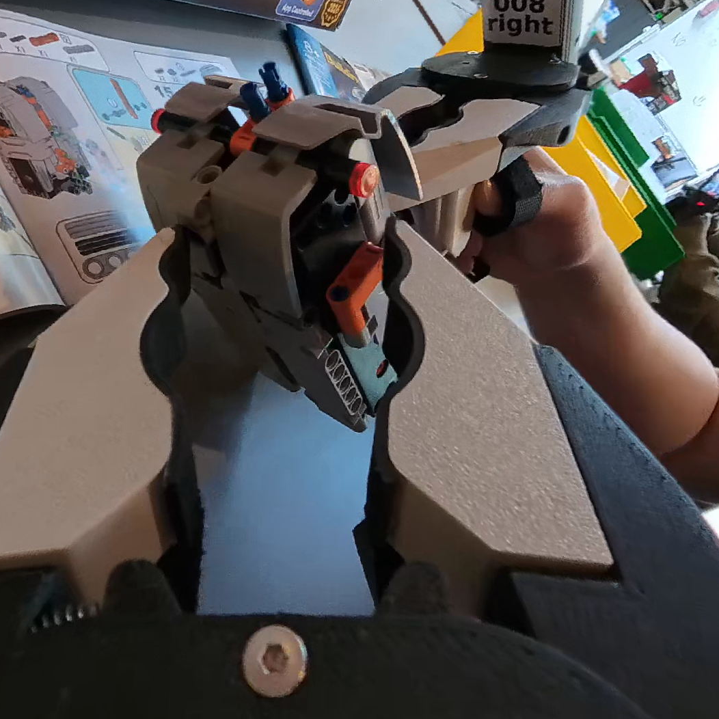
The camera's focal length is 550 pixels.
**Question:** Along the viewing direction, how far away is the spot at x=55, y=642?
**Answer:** 2.1 inches or so.

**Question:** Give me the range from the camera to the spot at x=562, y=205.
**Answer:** The camera is 10.1 inches from the spot at x=562, y=205.

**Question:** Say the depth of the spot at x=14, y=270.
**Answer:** Roughly 5.9 inches from the viewpoint.

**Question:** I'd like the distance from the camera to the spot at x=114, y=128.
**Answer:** Somewhere near 8.2 inches.

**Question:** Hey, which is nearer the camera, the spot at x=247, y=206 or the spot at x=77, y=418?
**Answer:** That would be the spot at x=77, y=418.

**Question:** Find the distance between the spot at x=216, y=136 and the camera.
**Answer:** 5.5 inches or so.

